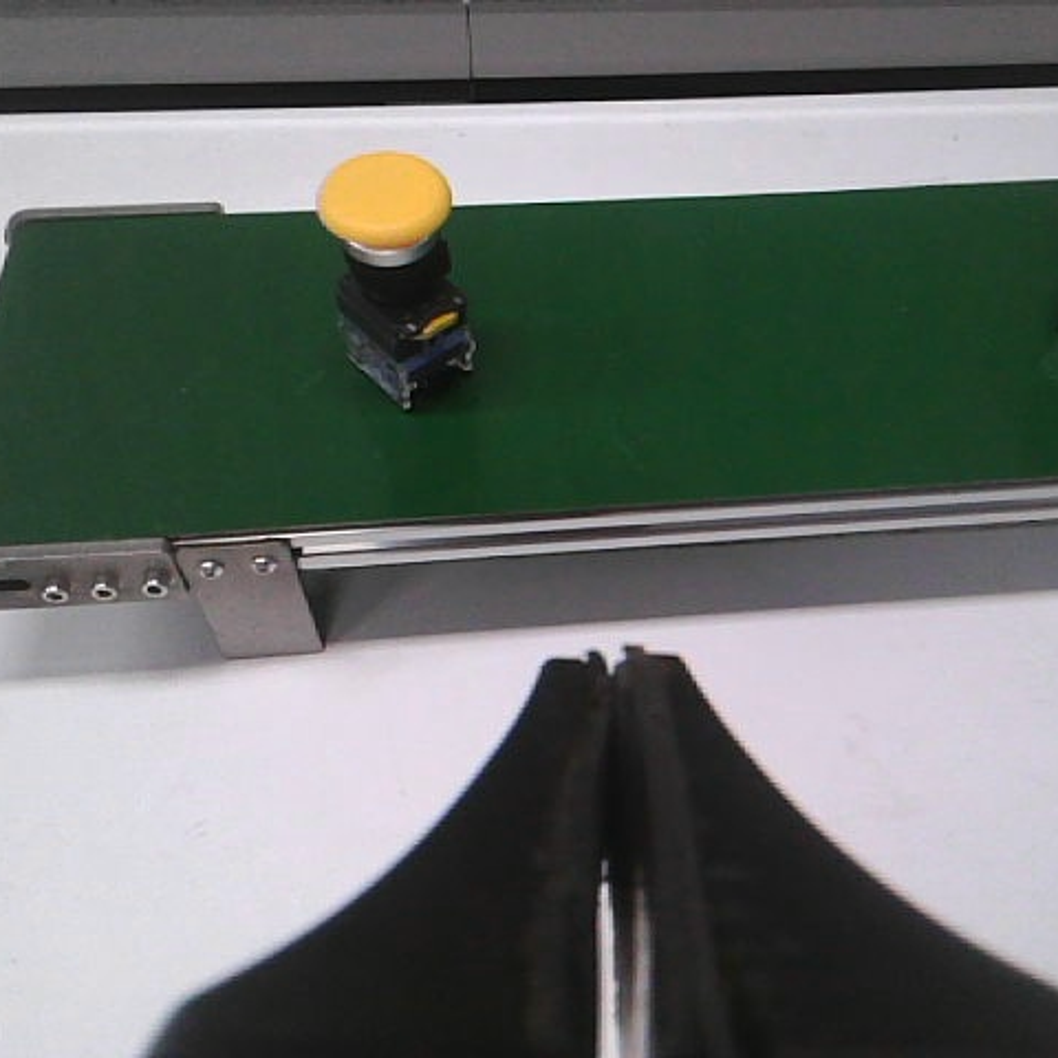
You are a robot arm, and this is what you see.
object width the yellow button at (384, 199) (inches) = 1.5
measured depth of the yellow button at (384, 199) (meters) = 0.307
